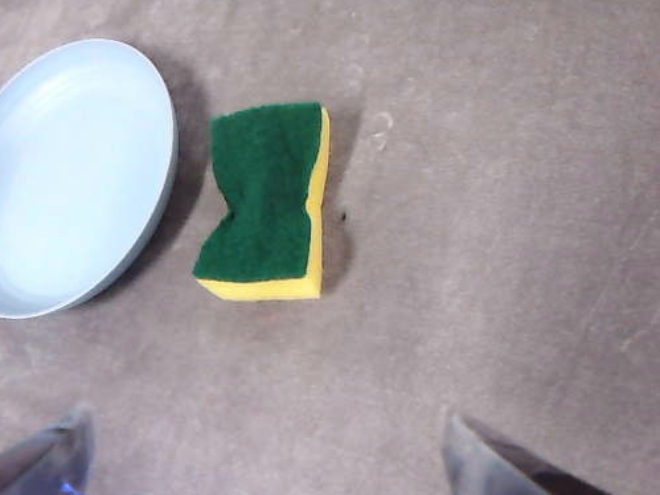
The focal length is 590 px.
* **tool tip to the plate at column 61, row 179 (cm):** 35
